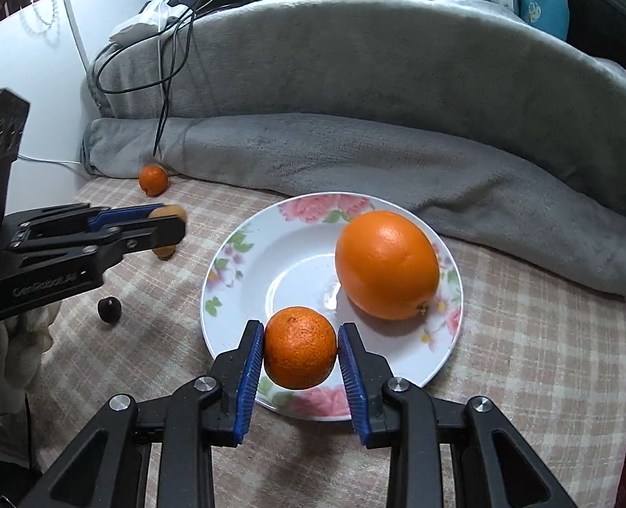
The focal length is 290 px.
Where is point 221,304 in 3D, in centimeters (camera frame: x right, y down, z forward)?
(-6.3, 3.5, 18.9)

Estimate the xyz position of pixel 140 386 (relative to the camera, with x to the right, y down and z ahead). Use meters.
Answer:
(-0.131, 0.102, 0.173)

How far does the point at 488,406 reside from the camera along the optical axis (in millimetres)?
64

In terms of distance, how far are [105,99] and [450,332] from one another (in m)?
0.59

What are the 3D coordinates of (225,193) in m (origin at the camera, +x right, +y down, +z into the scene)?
(-0.100, -0.071, 0.316)

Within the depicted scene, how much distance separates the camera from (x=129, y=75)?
0.30m

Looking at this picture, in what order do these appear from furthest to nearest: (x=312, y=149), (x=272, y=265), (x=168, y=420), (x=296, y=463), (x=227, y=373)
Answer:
1. (x=312, y=149)
2. (x=272, y=265)
3. (x=296, y=463)
4. (x=227, y=373)
5. (x=168, y=420)

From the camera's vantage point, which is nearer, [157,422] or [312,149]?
[157,422]

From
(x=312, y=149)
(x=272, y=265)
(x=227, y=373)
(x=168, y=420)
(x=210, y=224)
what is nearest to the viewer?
(x=168, y=420)

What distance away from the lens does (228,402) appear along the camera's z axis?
7.1 cm

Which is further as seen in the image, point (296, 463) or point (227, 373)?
point (296, 463)

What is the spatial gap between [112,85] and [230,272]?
16.30 inches

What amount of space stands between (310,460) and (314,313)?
0.10m

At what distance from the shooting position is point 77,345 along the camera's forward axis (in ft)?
0.63

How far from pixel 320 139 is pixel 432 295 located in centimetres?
17.9

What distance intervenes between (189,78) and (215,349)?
1.053 ft

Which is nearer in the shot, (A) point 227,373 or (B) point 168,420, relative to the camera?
(B) point 168,420

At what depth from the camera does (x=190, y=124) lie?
306mm

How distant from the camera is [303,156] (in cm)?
26.6

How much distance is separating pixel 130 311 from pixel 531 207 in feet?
1.21

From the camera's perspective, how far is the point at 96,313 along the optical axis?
21.9 centimetres

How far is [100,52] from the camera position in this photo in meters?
0.31

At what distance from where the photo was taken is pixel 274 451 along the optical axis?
5.71 inches
